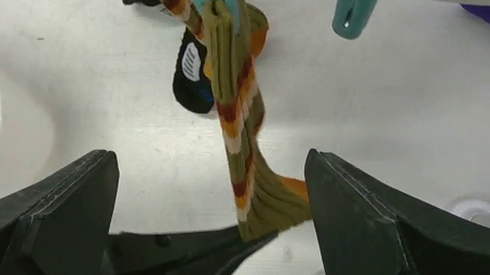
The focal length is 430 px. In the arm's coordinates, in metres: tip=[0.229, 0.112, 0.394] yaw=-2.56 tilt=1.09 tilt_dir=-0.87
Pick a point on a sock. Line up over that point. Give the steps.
Sock: at (272, 204)
Spot straight below the gripper: (241, 167)
Offset right in the picture: about 0.012 m
Offset up in the picture: about -0.021 m
Picture right, in the arm's axes = (cos(yaw), sin(yaw)) = (cos(-2.56), sin(-2.56)) = (-0.836, -0.549)
Picture up, in the arm's axes = (-sin(yaw), cos(yaw)) = (0.549, -0.836)
Move = offset right * picture right + offset up * picture up = 0.012 * (-0.836, -0.549) + (-0.021) * (0.549, -0.836) = (-0.022, 0.011) m
Target = tip + move = (0.229, 0.112) + (-0.022, 0.011) = (0.207, 0.123) m
Length of the move = sqrt((-0.022)^2 + 0.011^2) = 0.025 m
Lined up before the move (within 0.02 m)? 0.025 >= 0.02, so no
